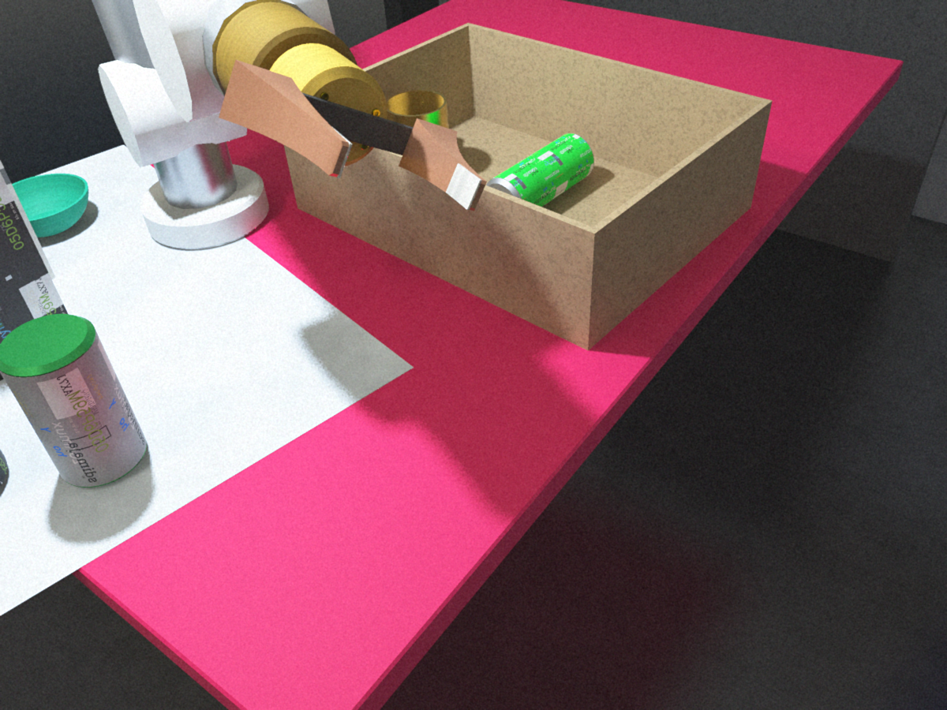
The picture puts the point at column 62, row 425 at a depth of 57 cm.
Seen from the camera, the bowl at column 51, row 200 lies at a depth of 93 cm.
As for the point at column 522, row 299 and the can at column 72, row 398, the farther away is the point at column 522, row 299.
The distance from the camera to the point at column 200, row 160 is 83 cm.
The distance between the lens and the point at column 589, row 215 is 87 cm.
